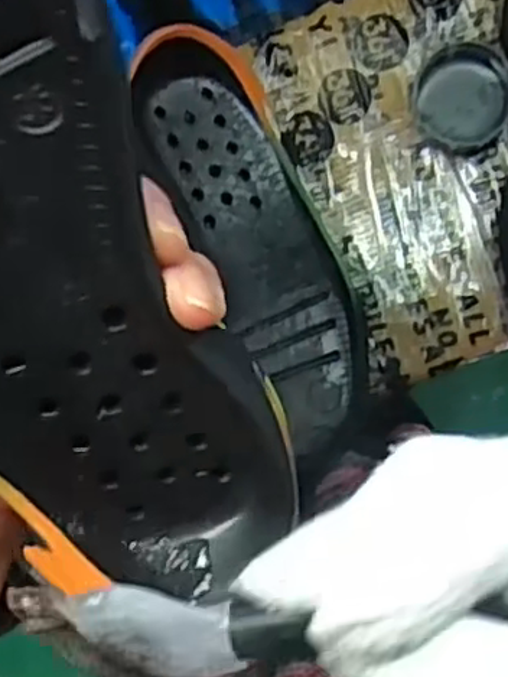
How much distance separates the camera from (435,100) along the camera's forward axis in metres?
0.547

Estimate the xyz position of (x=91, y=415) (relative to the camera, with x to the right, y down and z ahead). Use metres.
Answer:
(-0.045, 0.021, 0.242)

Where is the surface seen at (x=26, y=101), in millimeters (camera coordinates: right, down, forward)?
(-49, -51, 194)

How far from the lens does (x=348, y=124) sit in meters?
0.557

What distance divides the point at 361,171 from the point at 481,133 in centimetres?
7.6

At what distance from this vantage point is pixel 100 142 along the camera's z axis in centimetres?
19.7

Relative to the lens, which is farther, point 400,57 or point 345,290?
point 400,57

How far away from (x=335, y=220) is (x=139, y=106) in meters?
0.143

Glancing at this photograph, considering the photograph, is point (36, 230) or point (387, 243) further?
point (387, 243)

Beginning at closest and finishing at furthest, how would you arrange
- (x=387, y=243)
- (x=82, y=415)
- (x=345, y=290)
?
(x=82, y=415) < (x=345, y=290) < (x=387, y=243)

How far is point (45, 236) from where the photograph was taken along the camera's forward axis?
210mm

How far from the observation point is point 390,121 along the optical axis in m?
0.553

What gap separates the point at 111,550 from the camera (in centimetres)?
26.3

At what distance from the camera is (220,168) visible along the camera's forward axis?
50.3cm

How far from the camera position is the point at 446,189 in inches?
21.62

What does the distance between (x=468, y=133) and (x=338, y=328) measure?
0.152 m

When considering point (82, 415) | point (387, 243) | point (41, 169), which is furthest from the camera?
point (387, 243)

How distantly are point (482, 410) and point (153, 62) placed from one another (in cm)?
91.2

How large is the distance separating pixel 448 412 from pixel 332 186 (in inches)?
31.71

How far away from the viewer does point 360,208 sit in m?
0.556

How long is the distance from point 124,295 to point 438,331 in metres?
0.355

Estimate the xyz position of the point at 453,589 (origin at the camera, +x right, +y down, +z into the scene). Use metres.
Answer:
(0.042, 0.053, 0.177)
